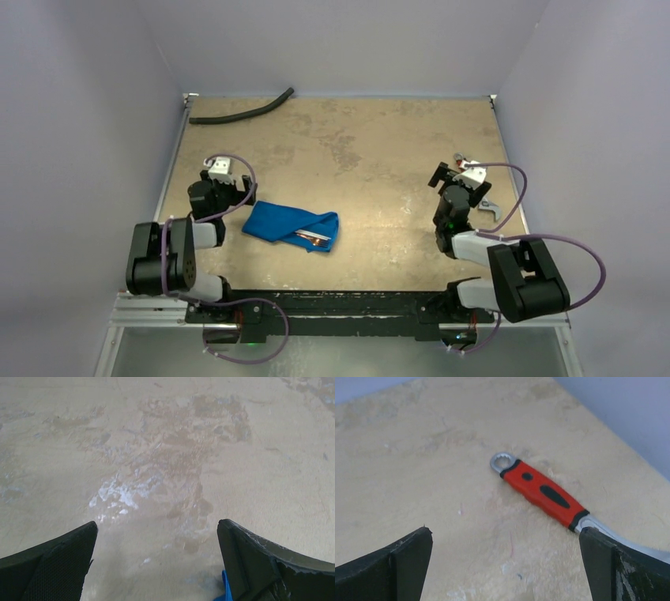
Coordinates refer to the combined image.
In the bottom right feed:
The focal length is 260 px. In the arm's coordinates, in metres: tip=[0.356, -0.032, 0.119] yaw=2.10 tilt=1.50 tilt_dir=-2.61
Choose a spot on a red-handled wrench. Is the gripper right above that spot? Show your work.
Red-handled wrench: at (544, 491)
Where the gripper would land: (515, 590)
Gap right in the image ≈ 0.034 m
Gap up in the image ≈ 0.100 m
Image right, in the arm's axes = (cos(yaw), sin(yaw)) = (cos(2.10), sin(2.10)) = (-0.505, 0.863)
Image up, in the arm's axes = (-sin(yaw), cos(yaw)) = (-0.863, -0.505)
Move = gap right · image right + gap up · image up = 0.034 · (-0.505, 0.863) + 0.100 · (-0.863, -0.505) = (-0.103, -0.021) m
Goal = tip + move = (0.356, -0.032) + (-0.103, -0.021) = (0.253, -0.053) m
Length of the move = √((-0.103)² + (-0.021)²) = 0.105 m
Lined up (within 0.02 m)? 0.105 ≥ 0.02, so no
